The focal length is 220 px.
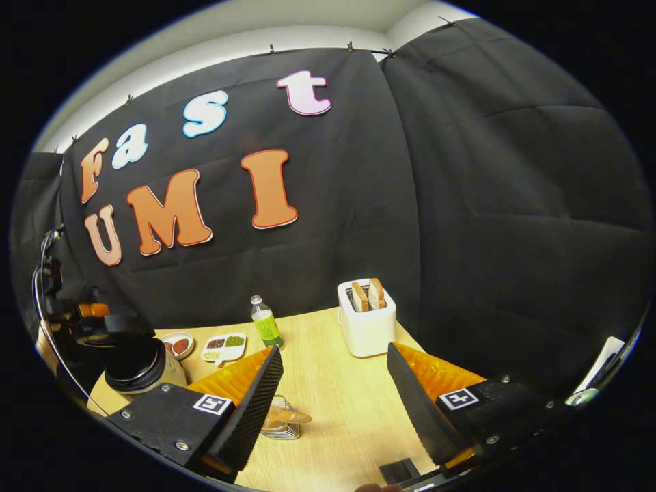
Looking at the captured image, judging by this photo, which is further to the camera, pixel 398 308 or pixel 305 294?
pixel 398 308

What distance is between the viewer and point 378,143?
0.761 metres

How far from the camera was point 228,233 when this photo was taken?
742mm

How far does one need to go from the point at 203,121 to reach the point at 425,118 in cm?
86.3

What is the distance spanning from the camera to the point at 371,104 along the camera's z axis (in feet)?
2.354

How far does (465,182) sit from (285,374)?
0.865 metres

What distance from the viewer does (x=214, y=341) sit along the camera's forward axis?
64.5 centimetres

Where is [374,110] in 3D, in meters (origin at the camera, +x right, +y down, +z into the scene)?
(0.191, -0.637, 0.726)

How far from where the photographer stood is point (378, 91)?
70.6cm

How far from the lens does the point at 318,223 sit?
792mm

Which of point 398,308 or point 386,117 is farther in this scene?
point 398,308

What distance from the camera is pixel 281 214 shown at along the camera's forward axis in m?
0.763

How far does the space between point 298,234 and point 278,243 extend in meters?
0.082

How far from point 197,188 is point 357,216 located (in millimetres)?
618

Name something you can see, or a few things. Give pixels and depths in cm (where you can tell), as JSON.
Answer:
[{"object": "green bottle", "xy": [265, 322], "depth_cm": 57.0}, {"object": "wire chopstick holder", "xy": [281, 432]}, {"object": "white toaster", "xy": [367, 318], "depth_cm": 46.2}, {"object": "small plate", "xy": [179, 345], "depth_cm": 61.6}, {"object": "wooden table", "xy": [342, 410], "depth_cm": 33.3}]

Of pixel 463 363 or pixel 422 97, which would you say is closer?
pixel 422 97

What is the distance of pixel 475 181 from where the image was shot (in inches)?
22.27

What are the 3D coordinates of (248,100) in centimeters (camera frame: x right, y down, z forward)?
(-31.1, -65.0, 63.1)
